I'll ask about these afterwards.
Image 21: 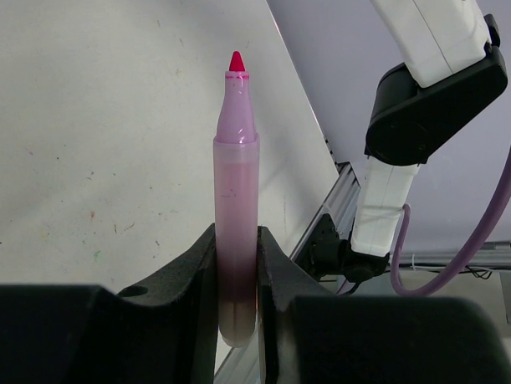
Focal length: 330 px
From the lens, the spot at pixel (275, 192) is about 0.558m away.
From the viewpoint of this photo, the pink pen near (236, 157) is 0.098m away.
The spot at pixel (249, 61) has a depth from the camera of 0.554m.
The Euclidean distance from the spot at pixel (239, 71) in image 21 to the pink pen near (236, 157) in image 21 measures 0.026m.
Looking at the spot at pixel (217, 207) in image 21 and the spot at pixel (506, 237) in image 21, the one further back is the spot at pixel (506, 237) in image 21.
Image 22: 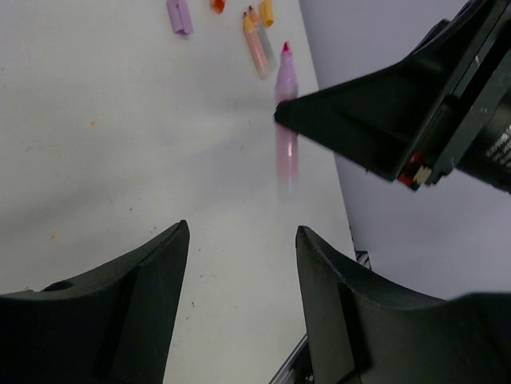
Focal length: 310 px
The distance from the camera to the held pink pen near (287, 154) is 0.205m.
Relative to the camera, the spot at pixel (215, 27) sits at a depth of 0.439m.
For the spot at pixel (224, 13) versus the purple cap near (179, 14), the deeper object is the spot at pixel (224, 13).
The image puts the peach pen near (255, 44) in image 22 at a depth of 0.490m.
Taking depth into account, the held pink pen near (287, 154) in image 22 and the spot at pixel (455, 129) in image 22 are 0.095m apart.
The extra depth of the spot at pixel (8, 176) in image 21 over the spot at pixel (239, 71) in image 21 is 0.173m.
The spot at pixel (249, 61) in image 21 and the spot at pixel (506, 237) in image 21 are 0.673m apart.
